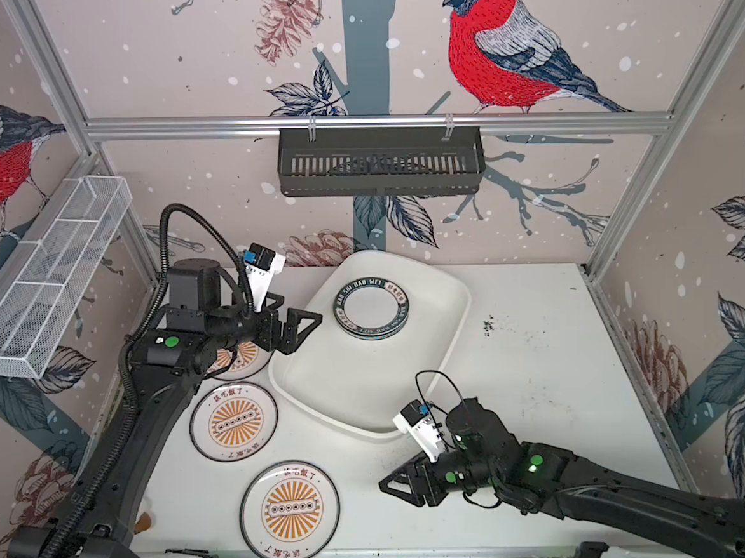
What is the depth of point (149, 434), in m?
0.472
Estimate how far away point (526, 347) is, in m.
1.084
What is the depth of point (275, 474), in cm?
87.4
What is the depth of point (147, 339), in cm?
54.6
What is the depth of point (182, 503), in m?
0.851
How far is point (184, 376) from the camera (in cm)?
52.1
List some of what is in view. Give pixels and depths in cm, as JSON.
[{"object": "green rim plate", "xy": [366, 308], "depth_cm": 112.2}]
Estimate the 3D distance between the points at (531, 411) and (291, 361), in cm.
52.4
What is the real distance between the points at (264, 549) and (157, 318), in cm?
46.3
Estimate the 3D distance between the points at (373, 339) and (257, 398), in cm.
29.1
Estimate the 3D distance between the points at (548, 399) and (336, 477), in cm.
48.1
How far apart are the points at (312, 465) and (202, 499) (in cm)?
21.0
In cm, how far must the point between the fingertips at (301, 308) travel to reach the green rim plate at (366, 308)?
38.5
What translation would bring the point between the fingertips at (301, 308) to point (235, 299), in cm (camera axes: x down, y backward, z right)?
-1.4, 4.8, -9.6
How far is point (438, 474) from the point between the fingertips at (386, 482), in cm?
11.0
